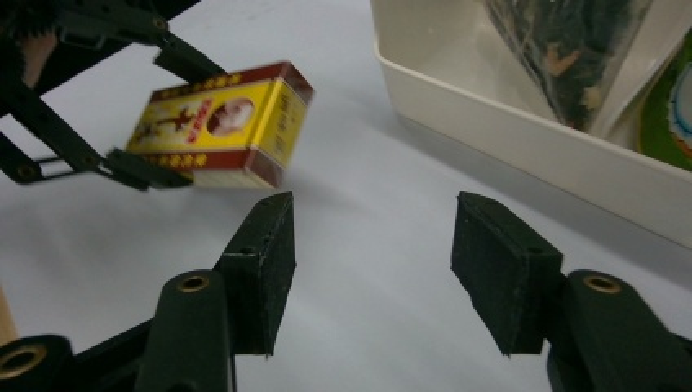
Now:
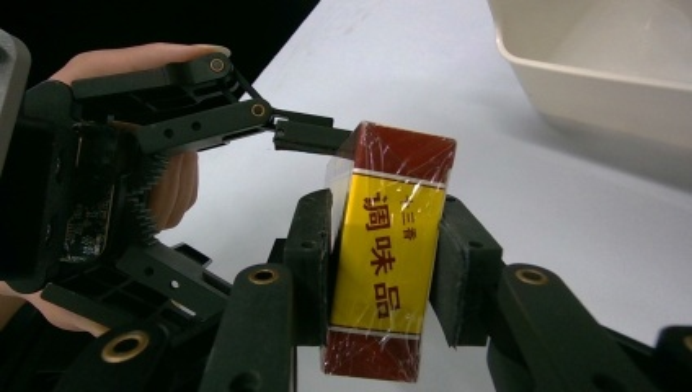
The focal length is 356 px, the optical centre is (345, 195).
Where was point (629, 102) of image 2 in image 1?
[452, 107]
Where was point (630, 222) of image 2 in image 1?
[443, 196]
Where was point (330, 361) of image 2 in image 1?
moved
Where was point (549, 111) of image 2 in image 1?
[403, 113]
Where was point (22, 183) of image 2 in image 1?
out of view
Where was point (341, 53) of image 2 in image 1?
[241, 35]
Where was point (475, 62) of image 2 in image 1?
[357, 69]
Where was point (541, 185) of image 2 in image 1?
[389, 166]
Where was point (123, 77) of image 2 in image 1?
out of view
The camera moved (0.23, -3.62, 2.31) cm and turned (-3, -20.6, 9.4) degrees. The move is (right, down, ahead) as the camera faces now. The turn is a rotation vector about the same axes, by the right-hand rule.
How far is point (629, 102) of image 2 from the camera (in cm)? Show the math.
Match in image 1: (452, 107)
Lens distortion: small
With the camera's turn undone = (452, 107) rotated by (3, 20.6, -9.4) degrees = (597, 35)
Shift in y = 35 - 102 = -67 px
Pixels from centre = 35 - 195 = -160 px
Depth = (focal length · move down - pixels from centre · move ahead) / shift = (356 · (-3.62) - (-160) · 2.31) / (-67) = (-1288.72 - (-369.6)) / (-67) = -919.12 / (-67) = 13.7 cm
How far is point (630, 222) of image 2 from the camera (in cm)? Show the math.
Match in image 1: (443, 196)
Lens distortion: small
With the camera's turn undone = (443, 196) rotated by (3, 20.6, -9.4) degrees = (600, 145)
Shift in y = 145 - 222 = -77 px
Pixels from centre = 145 - 195 = -50 px
Depth = (focal length · move down - pixels from centre · move ahead) / shift = (356 · (-3.62) - (-50) · 2.31) / (-77) = (-1288.72 - (-115.5)) / (-77) = -1173.22 / (-77) = 15.2 cm
